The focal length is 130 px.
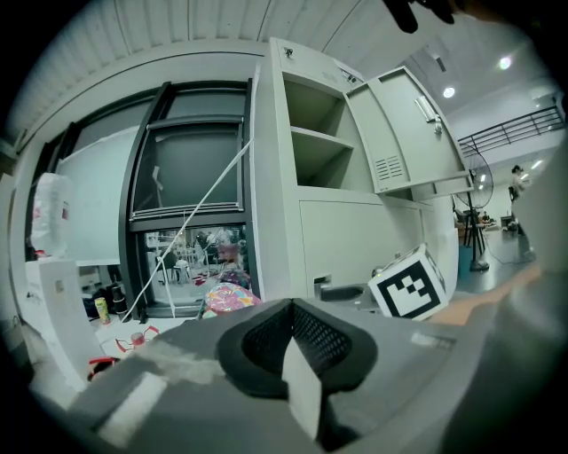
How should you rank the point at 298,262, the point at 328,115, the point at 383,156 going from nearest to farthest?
the point at 298,262 → the point at 383,156 → the point at 328,115

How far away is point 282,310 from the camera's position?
0.294ft

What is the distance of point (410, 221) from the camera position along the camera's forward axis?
383mm

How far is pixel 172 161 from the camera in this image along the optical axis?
31.76 inches

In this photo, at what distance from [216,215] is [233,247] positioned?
1.157 ft

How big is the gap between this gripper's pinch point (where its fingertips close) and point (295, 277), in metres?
0.118

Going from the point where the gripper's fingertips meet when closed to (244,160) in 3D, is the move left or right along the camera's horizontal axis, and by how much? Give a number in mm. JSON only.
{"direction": "left", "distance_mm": 315}

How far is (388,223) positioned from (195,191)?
113.9cm

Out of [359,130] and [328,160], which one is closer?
[359,130]

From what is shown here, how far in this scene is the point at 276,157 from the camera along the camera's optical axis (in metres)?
0.252

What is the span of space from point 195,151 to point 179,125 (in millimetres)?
299

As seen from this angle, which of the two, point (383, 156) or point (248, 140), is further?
point (248, 140)

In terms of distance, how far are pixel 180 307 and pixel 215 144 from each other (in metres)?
1.265

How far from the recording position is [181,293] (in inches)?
36.30

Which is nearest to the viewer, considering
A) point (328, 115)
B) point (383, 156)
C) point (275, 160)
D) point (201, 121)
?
point (275, 160)

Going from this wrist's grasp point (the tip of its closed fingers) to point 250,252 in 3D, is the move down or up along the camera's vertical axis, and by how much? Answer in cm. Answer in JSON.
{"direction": "down", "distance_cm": 10.1}

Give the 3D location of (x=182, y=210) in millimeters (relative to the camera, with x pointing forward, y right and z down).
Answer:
(735, -683, -127)

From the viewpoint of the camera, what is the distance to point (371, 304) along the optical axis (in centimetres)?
14.1

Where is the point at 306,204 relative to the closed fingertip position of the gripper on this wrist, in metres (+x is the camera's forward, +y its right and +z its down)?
(0.131, 0.027, -0.101)

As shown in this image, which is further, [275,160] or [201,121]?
[201,121]

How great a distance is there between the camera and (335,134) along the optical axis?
18.28 inches

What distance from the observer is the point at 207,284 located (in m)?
1.065

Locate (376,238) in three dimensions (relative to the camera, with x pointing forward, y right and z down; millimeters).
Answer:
(303, 224, 20)

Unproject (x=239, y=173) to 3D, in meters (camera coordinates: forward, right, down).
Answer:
(0.896, -0.351, -0.412)

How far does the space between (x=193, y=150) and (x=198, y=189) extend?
0.352m

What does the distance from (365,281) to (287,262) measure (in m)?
0.202

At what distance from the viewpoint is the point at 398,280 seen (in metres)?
0.099
